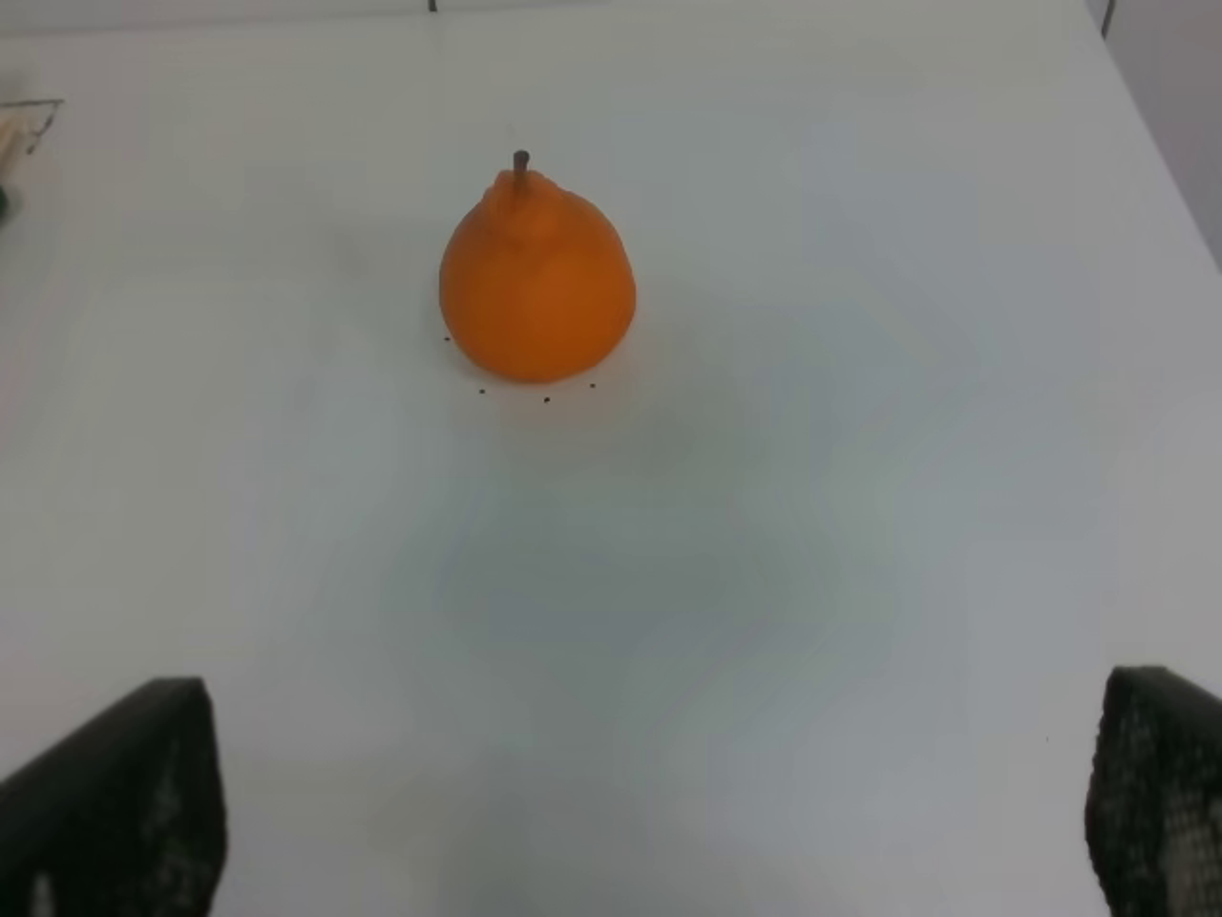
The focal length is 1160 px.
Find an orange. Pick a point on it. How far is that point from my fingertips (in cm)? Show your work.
Where the fingertips would meet: pixel (639, 749), depth ~ 12.0 cm
Orange: pixel (537, 281), depth ~ 46.1 cm
Forward = object depth - fingertip depth = 46.1 - 12.0 = 34.1 cm
Right of the fingertips ~ -3.3 cm
Down from the fingertips ~ -10.1 cm
Total distance = sqrt(forward**2 + right**2 + down**2) = sqrt(34.1**2 + (-3.3)**2 + (-10.1)**2) = 35.7 cm
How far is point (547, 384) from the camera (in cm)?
50.1
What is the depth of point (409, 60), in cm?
67.1
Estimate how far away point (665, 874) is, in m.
0.360
